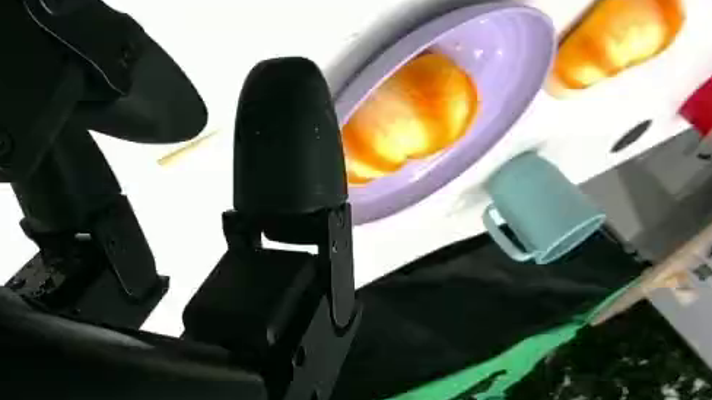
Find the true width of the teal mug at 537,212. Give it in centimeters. About 11.2 cm, judging by the image.
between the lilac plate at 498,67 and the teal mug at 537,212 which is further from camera That's the teal mug.
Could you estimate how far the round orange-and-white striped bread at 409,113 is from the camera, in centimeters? It's about 33.1 cm away.
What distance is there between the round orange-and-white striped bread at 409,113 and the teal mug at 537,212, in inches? approx 11.1 in
